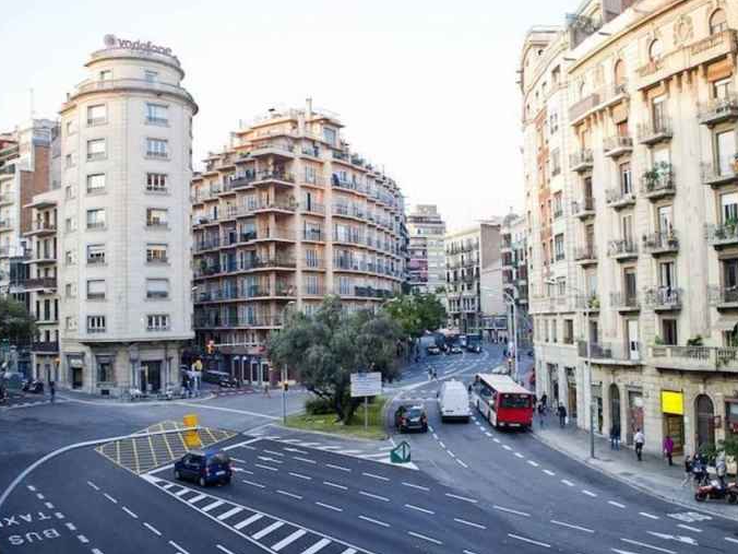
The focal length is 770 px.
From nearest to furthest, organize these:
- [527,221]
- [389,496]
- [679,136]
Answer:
1. [389,496]
2. [679,136]
3. [527,221]

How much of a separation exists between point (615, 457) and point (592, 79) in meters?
23.9

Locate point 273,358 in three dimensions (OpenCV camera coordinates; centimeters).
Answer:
(-671, 579, 5510)

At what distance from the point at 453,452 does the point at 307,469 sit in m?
8.73

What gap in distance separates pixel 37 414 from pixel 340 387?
26464 millimetres

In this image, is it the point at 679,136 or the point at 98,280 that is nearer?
the point at 679,136

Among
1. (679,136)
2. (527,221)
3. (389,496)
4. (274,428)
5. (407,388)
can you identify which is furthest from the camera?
(407,388)

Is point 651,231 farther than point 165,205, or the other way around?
point 165,205

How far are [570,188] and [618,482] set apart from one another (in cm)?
2280

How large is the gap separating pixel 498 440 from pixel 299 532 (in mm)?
22722

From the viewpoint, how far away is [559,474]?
126ft

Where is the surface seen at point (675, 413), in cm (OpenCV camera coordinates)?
(1685, 751, 4168)

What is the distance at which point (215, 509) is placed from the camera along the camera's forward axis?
32555 millimetres

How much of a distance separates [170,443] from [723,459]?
3223 cm

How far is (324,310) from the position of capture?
56.5m

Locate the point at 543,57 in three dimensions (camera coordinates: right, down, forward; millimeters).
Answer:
(13700, -17246, 60084)

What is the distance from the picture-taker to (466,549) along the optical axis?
2574 centimetres

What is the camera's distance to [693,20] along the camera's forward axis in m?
40.0

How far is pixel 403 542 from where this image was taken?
2681 centimetres

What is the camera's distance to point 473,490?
34895 mm

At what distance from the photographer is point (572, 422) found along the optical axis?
183 ft

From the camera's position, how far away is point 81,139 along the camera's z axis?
252ft

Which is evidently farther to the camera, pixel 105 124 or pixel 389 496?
pixel 105 124
